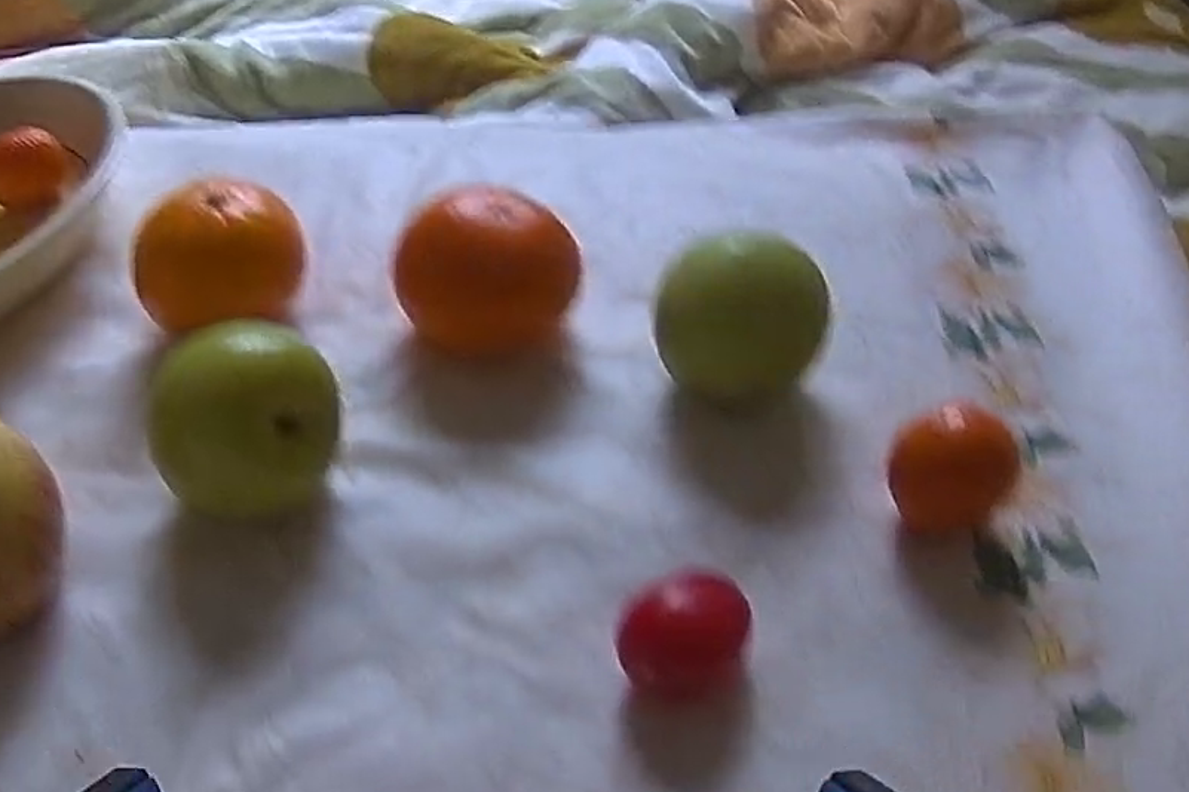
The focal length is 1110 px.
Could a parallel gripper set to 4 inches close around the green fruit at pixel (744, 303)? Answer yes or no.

Yes

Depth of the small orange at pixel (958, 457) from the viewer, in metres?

Approx. 0.266 metres

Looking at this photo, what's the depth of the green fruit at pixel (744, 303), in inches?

Approx. 11.7 inches

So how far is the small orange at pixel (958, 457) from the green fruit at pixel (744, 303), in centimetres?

Approx. 7.3 centimetres

